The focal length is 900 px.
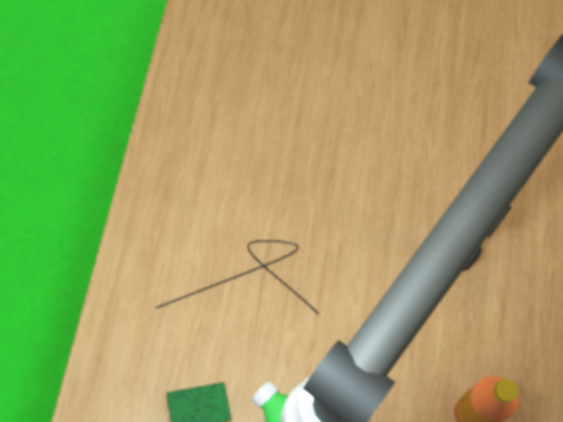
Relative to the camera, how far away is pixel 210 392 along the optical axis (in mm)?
1349

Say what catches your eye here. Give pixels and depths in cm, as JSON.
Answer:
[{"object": "bottle", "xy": [486, 404], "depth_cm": 127.6}]

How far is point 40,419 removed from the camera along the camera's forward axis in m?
2.080

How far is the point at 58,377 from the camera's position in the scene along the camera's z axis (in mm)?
2123

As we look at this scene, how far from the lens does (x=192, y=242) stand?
1.472m

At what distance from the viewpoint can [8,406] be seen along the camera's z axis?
208.6cm

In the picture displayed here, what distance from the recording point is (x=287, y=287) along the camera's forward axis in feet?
4.761

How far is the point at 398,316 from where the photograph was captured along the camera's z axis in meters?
0.791

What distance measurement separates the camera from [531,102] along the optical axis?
33.04 inches
